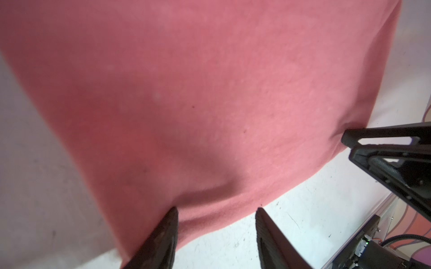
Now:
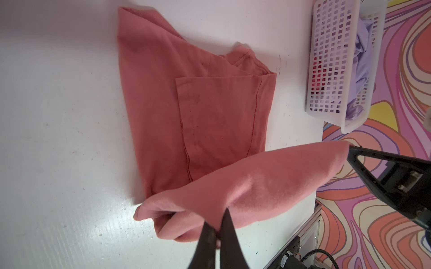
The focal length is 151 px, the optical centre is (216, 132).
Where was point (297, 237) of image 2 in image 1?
[375, 216]
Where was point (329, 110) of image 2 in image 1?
out of view
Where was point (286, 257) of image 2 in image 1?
[364, 243]
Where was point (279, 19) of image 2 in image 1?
out of view
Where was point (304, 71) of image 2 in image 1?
out of view
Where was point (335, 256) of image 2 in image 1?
[421, 245]
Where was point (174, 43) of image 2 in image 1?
out of view
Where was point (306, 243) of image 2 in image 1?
[381, 225]
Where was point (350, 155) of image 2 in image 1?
moved
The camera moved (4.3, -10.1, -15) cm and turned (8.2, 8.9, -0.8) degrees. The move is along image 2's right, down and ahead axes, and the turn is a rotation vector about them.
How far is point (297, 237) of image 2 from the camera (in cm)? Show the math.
Same point in image 1: (375, 216)
Lens distortion: small, but non-square pixels can throw off triangulation
Depth: about 55.2 cm
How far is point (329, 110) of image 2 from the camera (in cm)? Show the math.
Same point in image 1: out of view, so can't triangulate
Depth: about 38.6 cm
